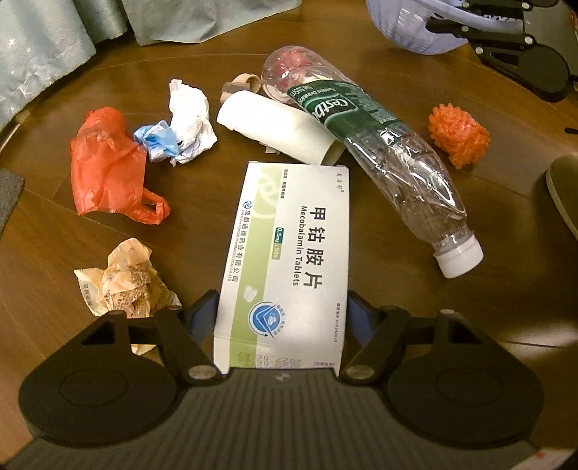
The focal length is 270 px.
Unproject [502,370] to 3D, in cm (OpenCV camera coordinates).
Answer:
(5.7, 3.6, 5.0)

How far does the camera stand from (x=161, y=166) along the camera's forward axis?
211 millimetres

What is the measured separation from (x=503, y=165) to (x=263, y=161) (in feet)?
0.746

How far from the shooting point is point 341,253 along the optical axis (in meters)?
0.156

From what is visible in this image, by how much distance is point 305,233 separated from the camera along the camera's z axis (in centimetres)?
16.3

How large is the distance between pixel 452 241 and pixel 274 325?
112 mm

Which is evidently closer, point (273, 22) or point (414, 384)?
point (414, 384)

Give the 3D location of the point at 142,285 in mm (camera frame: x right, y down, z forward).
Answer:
(-82, 26, 133)

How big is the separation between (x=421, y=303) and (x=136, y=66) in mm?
481

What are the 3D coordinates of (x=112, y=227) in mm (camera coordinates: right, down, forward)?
(-146, -9, 190)

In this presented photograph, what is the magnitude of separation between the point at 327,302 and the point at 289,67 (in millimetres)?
175

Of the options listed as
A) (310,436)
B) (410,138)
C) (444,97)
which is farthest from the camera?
(444,97)

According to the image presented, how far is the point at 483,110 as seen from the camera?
0.766 feet

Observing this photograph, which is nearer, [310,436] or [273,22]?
[310,436]

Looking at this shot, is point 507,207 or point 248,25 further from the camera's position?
point 248,25

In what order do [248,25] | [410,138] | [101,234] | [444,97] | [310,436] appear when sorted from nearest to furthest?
[310,436]
[410,138]
[101,234]
[444,97]
[248,25]

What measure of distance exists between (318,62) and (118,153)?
167 mm

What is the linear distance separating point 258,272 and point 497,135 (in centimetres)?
28.2

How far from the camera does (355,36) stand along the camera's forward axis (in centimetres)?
31.2

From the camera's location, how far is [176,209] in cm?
19.5

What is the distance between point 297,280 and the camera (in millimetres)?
151

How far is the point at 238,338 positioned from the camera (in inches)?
5.49

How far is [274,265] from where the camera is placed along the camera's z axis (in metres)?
0.156
